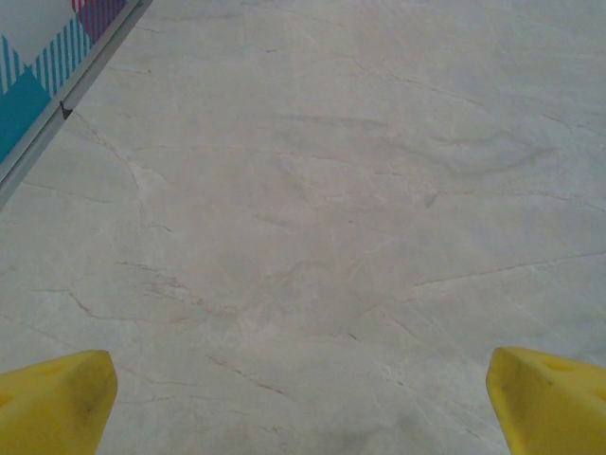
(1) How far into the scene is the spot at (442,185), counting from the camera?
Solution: 21cm.
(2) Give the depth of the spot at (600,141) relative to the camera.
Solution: 22cm.
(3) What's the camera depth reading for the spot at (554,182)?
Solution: 21cm.
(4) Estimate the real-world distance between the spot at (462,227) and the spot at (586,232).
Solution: 6cm.
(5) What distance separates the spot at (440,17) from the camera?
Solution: 30cm.
